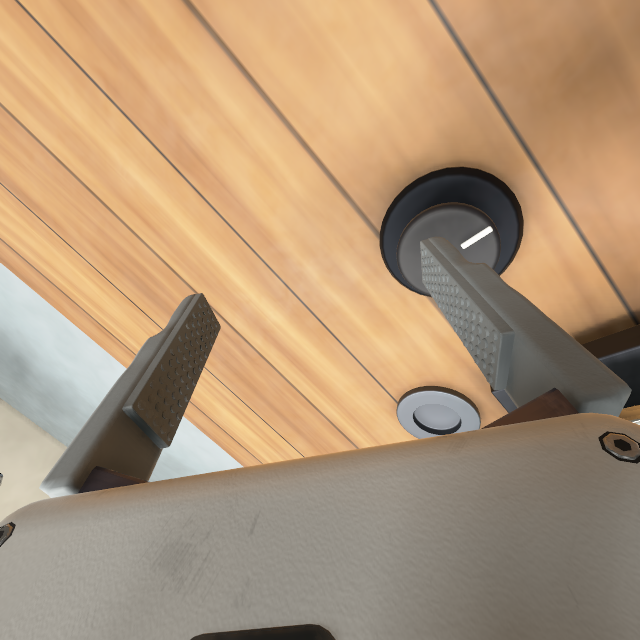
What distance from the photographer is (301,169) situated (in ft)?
0.812

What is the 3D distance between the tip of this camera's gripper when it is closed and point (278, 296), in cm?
18.8

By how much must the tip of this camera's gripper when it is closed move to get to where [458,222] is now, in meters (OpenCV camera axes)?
(0.094, -0.048, 0.049)

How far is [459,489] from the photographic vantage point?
3.8cm

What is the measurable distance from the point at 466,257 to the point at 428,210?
0.042 meters

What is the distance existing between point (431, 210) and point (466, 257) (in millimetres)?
41

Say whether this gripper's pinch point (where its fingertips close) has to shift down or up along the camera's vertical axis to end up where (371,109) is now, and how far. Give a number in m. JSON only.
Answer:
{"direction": "up", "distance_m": 0.133}

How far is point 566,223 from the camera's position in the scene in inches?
8.20

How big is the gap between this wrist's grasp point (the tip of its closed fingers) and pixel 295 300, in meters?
0.180

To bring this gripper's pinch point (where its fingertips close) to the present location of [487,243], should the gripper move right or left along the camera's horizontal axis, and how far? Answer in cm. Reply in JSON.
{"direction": "right", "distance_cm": 11.4}

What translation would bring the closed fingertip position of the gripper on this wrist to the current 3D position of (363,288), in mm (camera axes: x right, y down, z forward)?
(46, -15, 143)

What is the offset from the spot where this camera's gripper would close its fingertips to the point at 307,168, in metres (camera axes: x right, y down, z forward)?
(-0.007, -0.109, 0.100)

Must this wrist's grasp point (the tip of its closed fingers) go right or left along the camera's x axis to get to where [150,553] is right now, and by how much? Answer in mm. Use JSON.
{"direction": "left", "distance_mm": 20}

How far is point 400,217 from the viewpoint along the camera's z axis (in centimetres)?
23.1

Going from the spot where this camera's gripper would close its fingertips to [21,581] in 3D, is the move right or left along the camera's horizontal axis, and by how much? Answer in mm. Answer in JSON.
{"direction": "left", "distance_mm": 39}

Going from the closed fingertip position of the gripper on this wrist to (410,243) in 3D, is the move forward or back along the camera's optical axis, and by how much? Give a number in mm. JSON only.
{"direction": "forward", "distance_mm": 66}

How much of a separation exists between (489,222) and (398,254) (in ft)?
0.196

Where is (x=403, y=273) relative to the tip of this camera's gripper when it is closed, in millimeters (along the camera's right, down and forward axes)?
(67, -19, 80)

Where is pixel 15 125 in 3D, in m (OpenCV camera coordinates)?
(-0.329, -0.210, 0.321)

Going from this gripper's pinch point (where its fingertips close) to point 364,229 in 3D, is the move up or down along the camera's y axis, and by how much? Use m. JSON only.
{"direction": "up", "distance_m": 0.062}
